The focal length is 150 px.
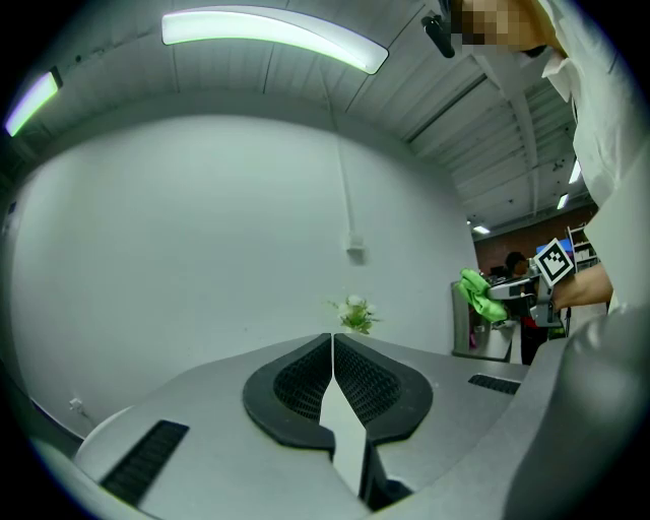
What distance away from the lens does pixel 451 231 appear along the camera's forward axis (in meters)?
1.35

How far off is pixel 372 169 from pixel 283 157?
24.74 inches

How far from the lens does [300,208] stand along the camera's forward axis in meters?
0.72

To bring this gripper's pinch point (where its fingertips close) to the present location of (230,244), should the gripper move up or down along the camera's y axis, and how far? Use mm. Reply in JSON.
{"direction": "up", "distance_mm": 121}

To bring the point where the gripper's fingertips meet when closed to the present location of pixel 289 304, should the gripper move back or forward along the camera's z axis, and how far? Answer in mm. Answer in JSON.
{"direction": "forward", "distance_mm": 517}

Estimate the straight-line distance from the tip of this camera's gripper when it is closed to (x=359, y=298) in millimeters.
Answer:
450

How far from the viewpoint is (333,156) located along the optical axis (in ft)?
2.89

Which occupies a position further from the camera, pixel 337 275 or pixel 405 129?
pixel 405 129

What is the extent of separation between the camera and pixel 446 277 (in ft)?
3.74

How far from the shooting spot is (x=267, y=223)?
2.134 ft

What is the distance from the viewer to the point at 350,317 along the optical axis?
56.1 cm

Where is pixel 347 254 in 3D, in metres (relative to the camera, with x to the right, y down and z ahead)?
(0.095, -0.031, 0.783)

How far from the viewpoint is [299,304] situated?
2.106 feet

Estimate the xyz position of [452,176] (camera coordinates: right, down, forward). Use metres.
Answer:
(1.954, -1.342, 1.879)

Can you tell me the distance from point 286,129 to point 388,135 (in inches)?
42.58

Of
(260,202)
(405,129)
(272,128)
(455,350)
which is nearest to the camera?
(260,202)

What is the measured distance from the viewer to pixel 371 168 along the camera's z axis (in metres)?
1.00

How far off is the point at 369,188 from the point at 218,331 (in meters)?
1.12

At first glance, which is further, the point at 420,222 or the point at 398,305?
the point at 420,222

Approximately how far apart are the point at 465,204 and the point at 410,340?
3.27m

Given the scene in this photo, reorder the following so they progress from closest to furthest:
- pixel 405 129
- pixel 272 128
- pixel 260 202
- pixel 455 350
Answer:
pixel 260 202
pixel 272 128
pixel 455 350
pixel 405 129

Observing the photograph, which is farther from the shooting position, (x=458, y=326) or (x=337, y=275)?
(x=458, y=326)

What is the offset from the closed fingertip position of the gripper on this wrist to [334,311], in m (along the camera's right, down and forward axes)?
(0.017, 0.184, 0.587)

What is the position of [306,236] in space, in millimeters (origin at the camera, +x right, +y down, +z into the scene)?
(-109, -115, 713)

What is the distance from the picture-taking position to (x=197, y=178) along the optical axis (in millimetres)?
545

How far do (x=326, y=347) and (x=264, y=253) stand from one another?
0.60 m

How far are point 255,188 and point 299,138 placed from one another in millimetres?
472
